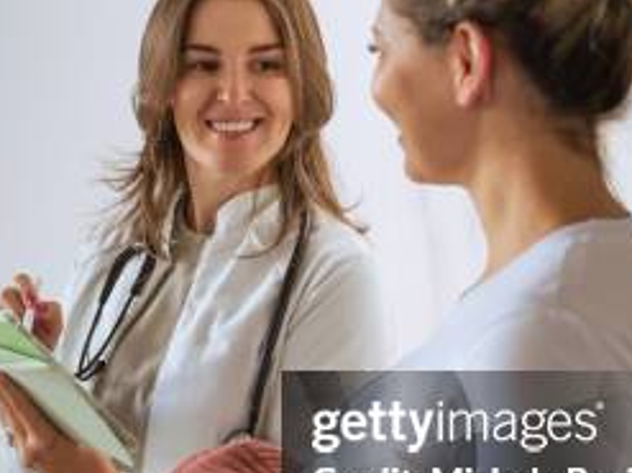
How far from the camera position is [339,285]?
1.47 metres

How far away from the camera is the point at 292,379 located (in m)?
1.47

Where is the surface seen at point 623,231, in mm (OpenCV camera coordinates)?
(251, -4, 1299)

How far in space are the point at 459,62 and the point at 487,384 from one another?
0.27m

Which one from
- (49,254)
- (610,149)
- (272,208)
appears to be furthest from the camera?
(49,254)

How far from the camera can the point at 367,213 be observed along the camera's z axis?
145 centimetres

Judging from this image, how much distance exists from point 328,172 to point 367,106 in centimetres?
9

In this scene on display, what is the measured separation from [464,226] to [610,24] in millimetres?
214

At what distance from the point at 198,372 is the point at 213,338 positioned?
0.12 feet

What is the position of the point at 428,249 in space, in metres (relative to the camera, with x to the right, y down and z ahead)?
(0.10, 0.01, 1.39)

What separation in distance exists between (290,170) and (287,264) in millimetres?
93

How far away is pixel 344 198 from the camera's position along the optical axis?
4.83 feet

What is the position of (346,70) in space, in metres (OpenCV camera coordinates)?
(0.03, -0.15, 1.44)

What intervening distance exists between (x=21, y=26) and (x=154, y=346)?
51cm

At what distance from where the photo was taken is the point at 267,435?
149 cm

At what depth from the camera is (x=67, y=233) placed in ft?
5.91

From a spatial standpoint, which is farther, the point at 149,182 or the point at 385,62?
the point at 149,182

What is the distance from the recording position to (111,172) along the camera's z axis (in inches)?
67.2

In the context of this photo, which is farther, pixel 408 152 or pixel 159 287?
pixel 159 287

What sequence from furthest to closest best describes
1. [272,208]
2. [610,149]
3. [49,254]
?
1. [49,254]
2. [272,208]
3. [610,149]

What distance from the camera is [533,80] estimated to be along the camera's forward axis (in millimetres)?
1274

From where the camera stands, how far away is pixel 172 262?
5.32 ft
